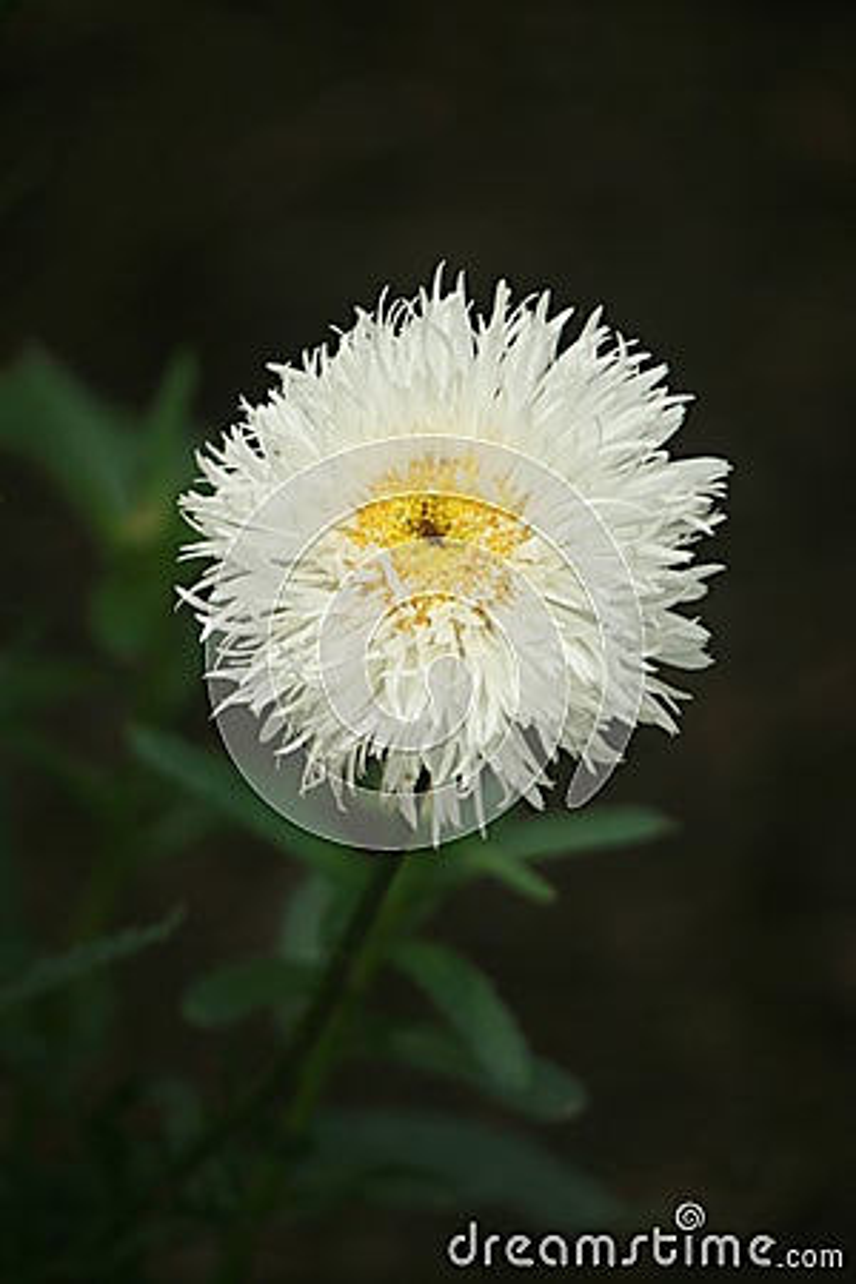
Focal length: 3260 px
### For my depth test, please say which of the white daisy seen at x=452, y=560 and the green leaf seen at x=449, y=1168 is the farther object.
the green leaf

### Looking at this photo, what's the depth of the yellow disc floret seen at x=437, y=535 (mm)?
433 millimeters

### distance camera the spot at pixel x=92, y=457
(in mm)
627 millimeters

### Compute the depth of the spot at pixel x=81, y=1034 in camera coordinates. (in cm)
57.5 centimeters

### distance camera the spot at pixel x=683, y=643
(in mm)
426 millimeters

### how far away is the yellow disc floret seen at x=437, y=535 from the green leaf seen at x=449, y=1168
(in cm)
18.1 centimeters

